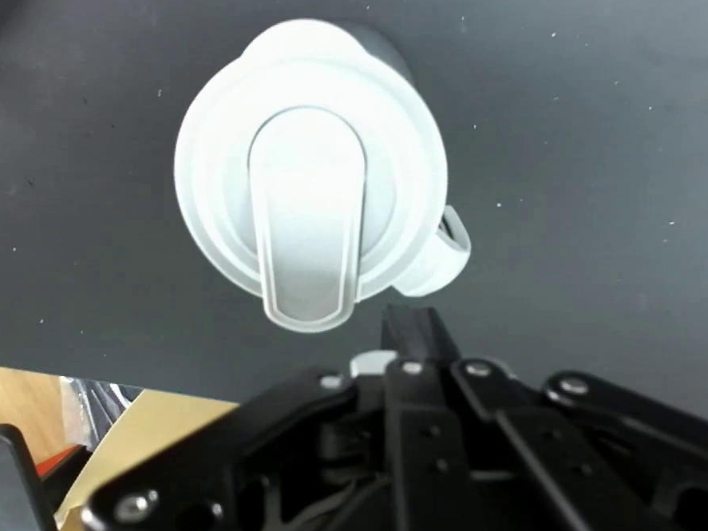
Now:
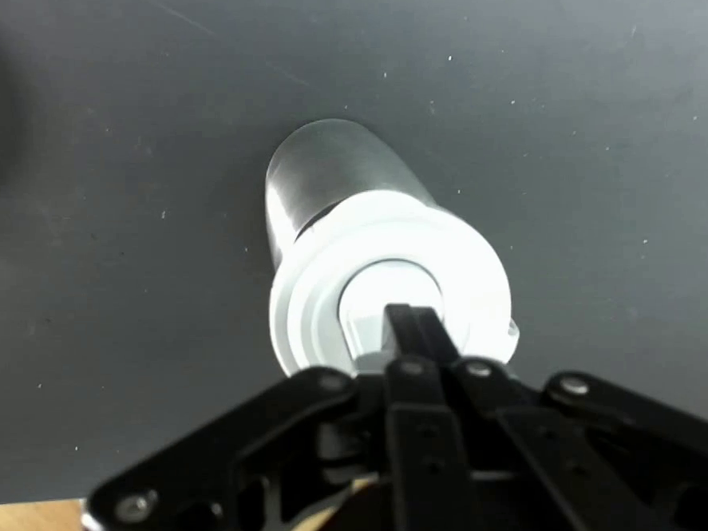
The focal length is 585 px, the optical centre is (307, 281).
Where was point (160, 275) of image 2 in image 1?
[147, 157]
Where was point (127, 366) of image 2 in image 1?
[101, 248]
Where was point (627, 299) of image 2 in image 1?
[638, 284]
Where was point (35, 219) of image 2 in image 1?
[30, 73]
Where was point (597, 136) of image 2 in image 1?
[641, 91]
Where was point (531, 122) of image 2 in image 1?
[570, 62]
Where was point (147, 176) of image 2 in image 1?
[148, 46]
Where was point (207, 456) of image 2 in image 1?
on the gripper
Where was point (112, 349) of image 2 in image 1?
[89, 226]
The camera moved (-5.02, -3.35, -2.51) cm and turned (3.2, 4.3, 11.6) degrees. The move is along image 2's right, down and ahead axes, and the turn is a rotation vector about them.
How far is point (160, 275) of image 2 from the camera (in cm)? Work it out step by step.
Same point in image 1: (147, 157)
Lens distortion: small
With the camera's turn undone = (147, 157) rotated by (-3.2, -4.3, -11.6) degrees = (82, 227)
Parallax in x = 82 - 160 = -78 px
Pixels from centre = 82 - 307 = -225 px
Depth = (focal length * move right - pixels from centre * move ahead) / parallax = (585 * (-5.02) - (-225) * (-2.51)) / (-78) = (-2936.7 - 564.75) / (-78) = -3501.45 / (-78) = 44.9 cm
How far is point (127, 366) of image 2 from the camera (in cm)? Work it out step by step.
Same point in image 1: (101, 248)
Lens distortion: small
With the camera's turn undone = (101, 248) rotated by (-3.2, -4.3, -11.6) degrees = (51, 328)
Parallax in x = 51 - 127 = -76 px
Pixels from centre = 51 - 307 = -256 px
Depth = (focal length * move right - pixels from centre * move ahead) / parallax = (585 * (-5.02) - (-256) * (-2.51)) / (-76) = (-2936.7 - 642.56) / (-76) = -3579.26 / (-76) = 47.1 cm
